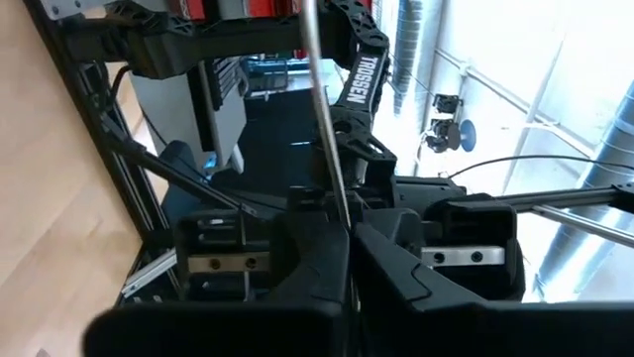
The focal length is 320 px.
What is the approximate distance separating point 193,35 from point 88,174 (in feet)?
0.84

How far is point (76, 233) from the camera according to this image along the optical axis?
1.429ft

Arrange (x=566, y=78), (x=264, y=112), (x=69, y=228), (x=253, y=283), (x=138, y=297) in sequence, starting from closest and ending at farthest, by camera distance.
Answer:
(x=253, y=283) → (x=69, y=228) → (x=138, y=297) → (x=566, y=78) → (x=264, y=112)

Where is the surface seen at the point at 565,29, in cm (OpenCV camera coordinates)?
(169.7, -105.3, 219.4)

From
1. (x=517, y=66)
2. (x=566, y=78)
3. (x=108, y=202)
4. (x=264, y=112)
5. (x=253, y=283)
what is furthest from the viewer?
(x=264, y=112)

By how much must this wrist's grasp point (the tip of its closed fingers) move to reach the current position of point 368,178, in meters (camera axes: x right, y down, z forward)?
(0.030, -0.022, 0.156)

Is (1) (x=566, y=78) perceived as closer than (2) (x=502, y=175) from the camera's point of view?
Yes

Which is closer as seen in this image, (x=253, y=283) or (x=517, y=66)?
(x=253, y=283)

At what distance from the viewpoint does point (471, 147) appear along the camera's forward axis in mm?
2262

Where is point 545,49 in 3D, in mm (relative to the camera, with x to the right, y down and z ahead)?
(1705, -1002, 2397)

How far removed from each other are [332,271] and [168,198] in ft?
2.41

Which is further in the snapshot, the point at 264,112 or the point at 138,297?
the point at 264,112

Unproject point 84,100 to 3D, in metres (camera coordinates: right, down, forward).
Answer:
(-0.331, -0.114, 0.448)

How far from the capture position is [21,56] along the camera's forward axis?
36.6 cm

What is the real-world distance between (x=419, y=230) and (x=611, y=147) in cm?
184.0

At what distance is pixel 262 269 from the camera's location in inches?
6.89

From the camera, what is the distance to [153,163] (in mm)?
520

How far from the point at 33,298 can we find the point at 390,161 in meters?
0.42

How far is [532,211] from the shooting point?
25.47 inches

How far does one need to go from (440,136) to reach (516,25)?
4.020 ft

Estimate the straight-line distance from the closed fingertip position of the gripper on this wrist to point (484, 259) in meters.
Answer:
0.10

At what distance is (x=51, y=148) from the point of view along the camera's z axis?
40.1cm

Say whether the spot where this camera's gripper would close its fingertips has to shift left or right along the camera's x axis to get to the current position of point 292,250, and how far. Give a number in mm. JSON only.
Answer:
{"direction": "left", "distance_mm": 23}

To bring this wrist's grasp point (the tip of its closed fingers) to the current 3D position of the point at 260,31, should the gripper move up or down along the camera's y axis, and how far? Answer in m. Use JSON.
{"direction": "up", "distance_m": 0.223}

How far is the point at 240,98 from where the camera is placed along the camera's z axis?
4.532 ft

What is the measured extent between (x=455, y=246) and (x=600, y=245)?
2104 mm

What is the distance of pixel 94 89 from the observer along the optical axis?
0.46 m
